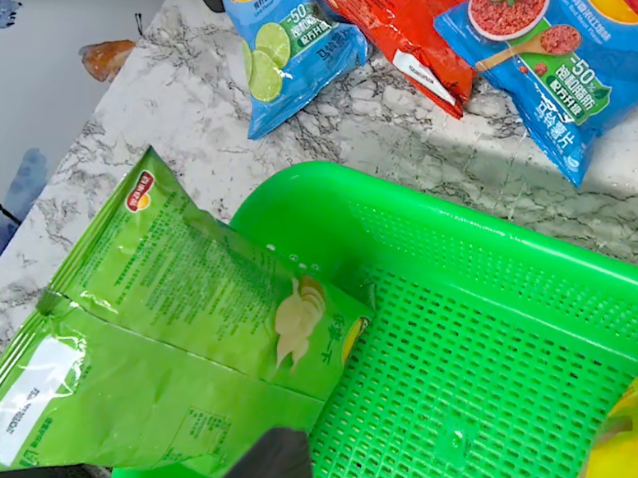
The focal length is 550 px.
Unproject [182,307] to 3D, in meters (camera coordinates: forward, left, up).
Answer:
(0.354, 0.070, -0.033)

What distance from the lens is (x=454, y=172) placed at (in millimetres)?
462

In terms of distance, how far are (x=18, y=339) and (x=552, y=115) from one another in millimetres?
334

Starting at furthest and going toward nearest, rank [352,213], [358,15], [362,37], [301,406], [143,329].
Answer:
[362,37], [358,15], [352,213], [301,406], [143,329]

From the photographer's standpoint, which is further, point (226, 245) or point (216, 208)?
point (216, 208)

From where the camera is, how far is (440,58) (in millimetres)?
439

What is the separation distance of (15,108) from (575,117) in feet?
2.14

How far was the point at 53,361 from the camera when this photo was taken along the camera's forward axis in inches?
13.52

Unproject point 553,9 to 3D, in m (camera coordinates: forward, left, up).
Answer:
(0.357, -0.167, 0.154)

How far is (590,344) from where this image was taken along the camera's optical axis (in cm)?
36.2

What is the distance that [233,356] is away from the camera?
370 millimetres

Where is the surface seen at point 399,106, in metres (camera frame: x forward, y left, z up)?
(0.510, -0.075, 0.116)

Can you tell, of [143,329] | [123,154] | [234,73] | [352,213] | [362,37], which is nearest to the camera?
[143,329]

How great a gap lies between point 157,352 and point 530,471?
24.2 centimetres

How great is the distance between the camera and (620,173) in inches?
15.02

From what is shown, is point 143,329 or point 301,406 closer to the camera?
point 143,329

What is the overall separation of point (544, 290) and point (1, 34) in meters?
0.66

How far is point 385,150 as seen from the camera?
1.657 ft

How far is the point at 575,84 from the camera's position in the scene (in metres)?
0.35

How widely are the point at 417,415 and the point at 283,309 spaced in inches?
5.08

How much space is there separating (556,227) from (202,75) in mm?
432

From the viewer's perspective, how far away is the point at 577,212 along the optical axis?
1.295 feet

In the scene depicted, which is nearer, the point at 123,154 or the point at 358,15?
the point at 358,15
